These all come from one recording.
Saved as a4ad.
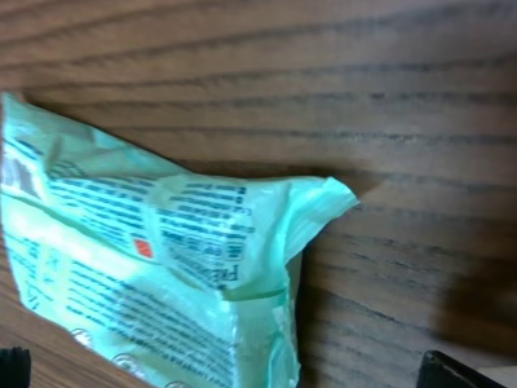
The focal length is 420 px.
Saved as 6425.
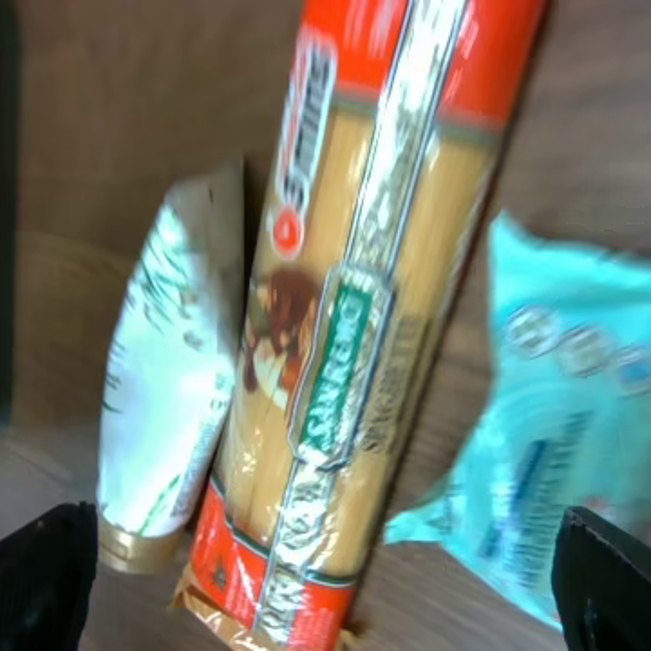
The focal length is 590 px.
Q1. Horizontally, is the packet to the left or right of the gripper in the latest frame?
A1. Right

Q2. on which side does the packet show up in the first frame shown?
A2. Left

